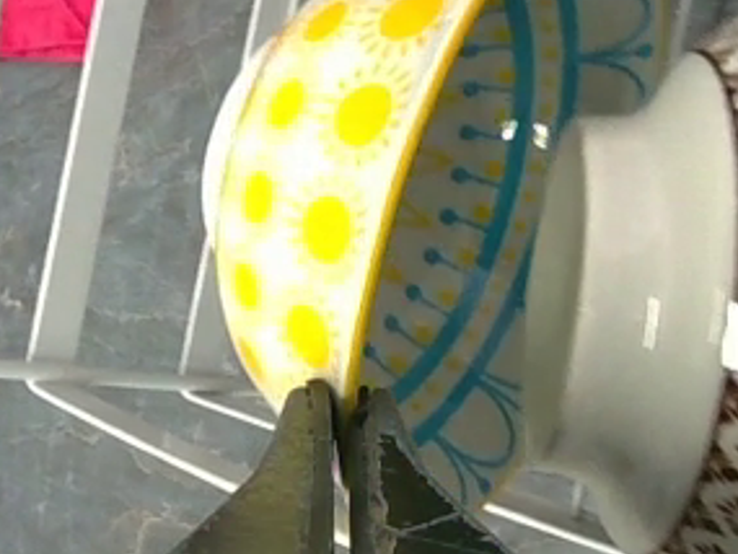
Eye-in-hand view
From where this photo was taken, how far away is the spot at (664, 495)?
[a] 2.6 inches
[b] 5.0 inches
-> b
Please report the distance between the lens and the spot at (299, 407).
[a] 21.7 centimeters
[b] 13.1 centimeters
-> b
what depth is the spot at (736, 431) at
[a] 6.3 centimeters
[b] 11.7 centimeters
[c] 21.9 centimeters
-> b
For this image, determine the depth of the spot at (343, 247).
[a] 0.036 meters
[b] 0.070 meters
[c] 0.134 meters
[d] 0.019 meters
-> c
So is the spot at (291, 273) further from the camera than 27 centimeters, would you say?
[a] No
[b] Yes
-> a
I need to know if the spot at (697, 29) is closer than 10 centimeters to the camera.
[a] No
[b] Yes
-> a
